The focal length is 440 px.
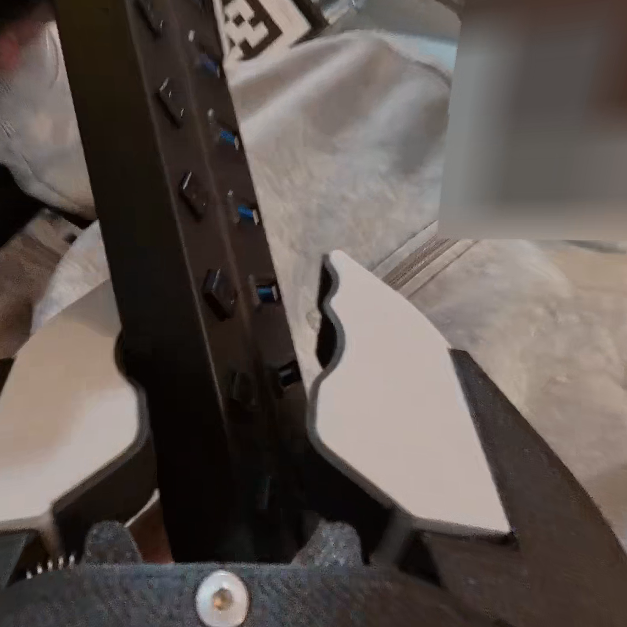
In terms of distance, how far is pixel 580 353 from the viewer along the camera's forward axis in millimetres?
244

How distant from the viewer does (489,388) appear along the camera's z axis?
0.093 meters

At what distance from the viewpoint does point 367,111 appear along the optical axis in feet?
1.041

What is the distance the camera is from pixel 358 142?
304mm

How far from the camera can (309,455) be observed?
75mm

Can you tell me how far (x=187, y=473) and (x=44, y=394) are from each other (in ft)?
0.103

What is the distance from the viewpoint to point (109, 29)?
8.3 cm

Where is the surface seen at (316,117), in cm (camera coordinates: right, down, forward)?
(-0.2, -13.6, 31.0)

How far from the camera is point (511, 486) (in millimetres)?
75

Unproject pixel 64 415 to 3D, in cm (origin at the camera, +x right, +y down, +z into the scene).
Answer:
(-4.4, 1.8, 7.1)

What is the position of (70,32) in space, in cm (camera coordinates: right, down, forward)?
(-5.2, -6.0, 8.4)

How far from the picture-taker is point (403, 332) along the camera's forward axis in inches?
4.10

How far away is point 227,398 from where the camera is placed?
0.281 feet
